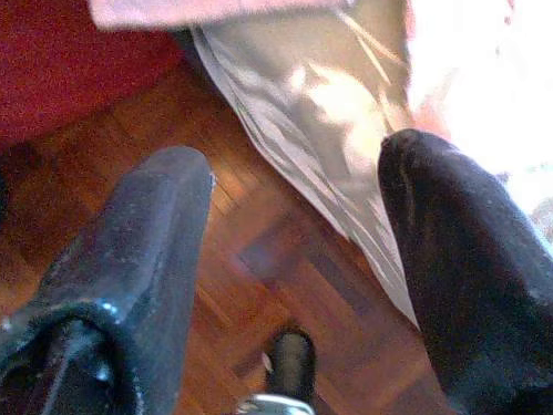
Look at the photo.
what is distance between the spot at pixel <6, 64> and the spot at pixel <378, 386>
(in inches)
About 25.4 in.
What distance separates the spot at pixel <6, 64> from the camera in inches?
About 19.7 in.
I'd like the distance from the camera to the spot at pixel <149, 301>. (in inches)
About 2.3 in.
